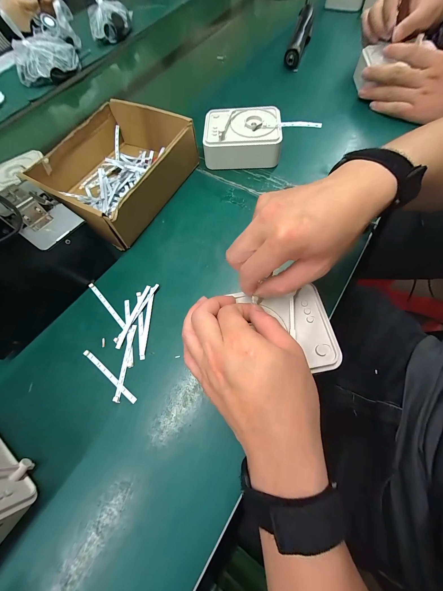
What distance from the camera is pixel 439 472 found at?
10.14 inches

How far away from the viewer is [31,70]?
587 millimetres

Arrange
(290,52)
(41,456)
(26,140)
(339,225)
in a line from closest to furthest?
(339,225) < (41,456) < (290,52) < (26,140)

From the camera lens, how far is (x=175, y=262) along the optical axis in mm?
320

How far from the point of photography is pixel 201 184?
384mm

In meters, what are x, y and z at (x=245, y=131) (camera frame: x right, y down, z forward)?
(0.038, -0.265, 0.366)

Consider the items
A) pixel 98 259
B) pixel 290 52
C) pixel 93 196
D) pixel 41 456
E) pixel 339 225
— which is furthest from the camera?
pixel 290 52

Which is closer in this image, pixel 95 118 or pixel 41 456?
pixel 41 456

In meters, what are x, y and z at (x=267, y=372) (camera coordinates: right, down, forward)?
(0.032, 0.053, 0.157)

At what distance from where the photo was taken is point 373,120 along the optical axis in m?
0.422

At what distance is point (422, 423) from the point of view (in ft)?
0.953

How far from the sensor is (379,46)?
0.414m

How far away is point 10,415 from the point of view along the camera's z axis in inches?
10.05

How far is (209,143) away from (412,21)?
41.8 cm

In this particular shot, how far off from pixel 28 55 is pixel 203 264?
0.789 m

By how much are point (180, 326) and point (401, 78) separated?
543 mm

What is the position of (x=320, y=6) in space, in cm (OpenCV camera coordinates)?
(27.1, -79.4, 62.0)

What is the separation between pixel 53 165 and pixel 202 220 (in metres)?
0.248

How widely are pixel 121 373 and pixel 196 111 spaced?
2.679ft

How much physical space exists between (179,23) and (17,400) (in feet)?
3.731

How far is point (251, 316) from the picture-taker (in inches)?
8.30

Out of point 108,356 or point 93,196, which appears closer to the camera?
point 108,356

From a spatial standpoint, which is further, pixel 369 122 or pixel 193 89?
pixel 193 89
